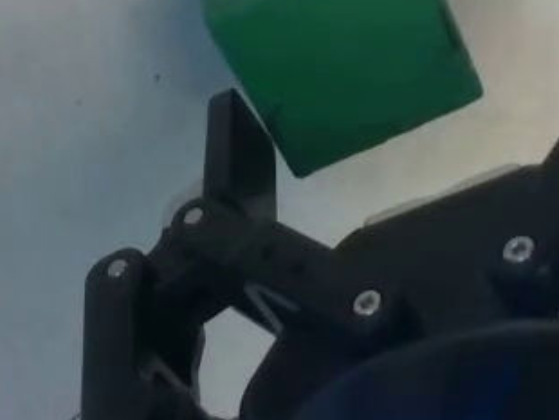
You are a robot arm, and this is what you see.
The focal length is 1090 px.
Depth reading at the green block seen at x=330, y=4? No need to be exact.
Answer:
23 cm.
Am I right that the surface at x=58, y=9 is closer to the camera than the surface at x=22, y=260, or not?
Answer:
Yes.
Tell me if the surface at x=175, y=63 is beyond 15 cm from the camera.
Answer:
Yes.
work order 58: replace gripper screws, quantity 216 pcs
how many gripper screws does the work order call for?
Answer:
216 pcs
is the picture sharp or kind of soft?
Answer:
it's kind of soft and a little blurry.
If you stretched a string from the surface at x=175, y=63 straight to the green block seen at x=330, y=4, how long would it be? No need to be exact.
Answer:
7 cm.
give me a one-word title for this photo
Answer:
gripper
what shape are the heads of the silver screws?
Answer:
they're round.
